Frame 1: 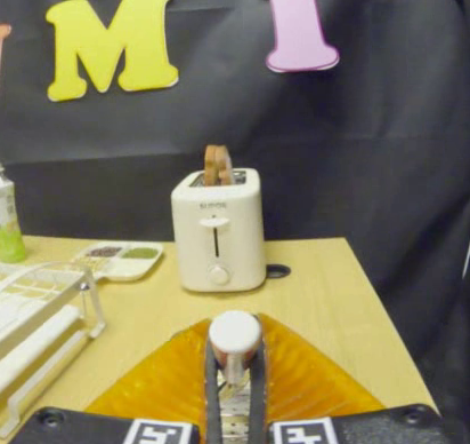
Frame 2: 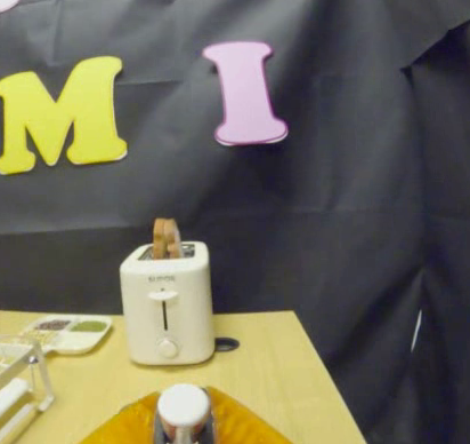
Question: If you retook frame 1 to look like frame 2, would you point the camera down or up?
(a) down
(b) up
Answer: b

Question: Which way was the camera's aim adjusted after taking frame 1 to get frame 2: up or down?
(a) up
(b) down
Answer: a

